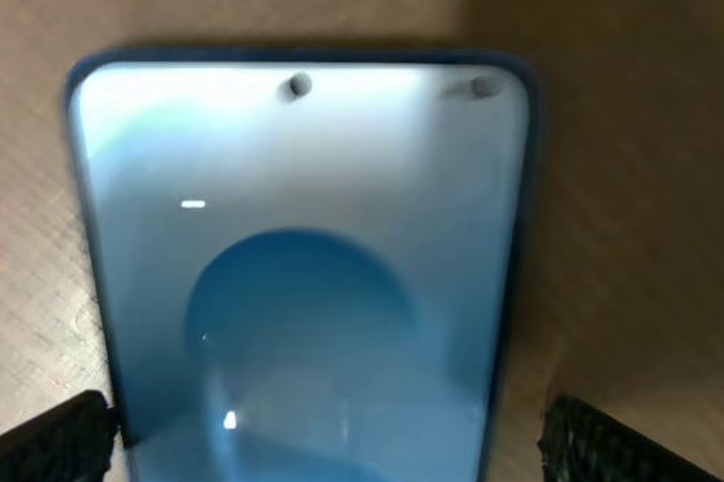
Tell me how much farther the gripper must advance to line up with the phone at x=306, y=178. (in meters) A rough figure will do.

0.01 m

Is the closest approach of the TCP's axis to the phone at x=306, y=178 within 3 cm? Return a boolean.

false

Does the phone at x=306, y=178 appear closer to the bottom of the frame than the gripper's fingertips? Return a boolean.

false

